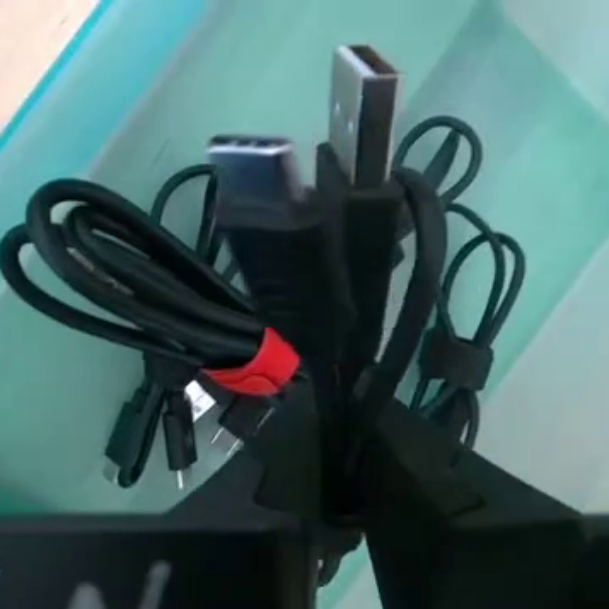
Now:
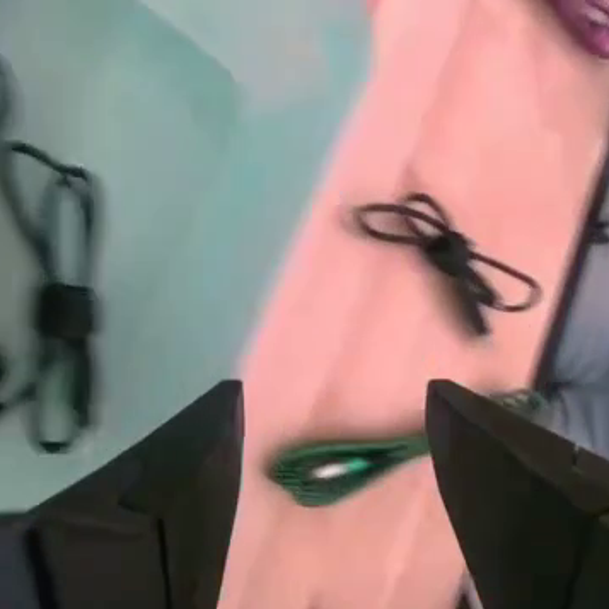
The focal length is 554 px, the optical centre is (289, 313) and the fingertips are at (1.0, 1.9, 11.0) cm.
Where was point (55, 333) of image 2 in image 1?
[439, 374]
